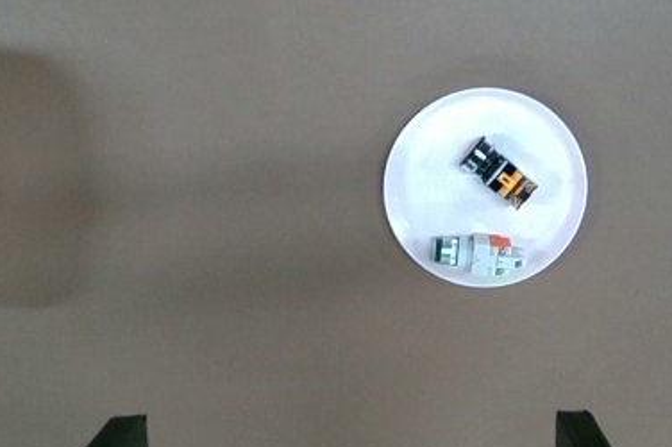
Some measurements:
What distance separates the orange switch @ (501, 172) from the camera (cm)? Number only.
61.4
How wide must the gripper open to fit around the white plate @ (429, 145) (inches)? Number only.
7.5
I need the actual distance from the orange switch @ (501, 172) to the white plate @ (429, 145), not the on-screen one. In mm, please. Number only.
74
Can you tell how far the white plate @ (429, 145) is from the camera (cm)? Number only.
64.5
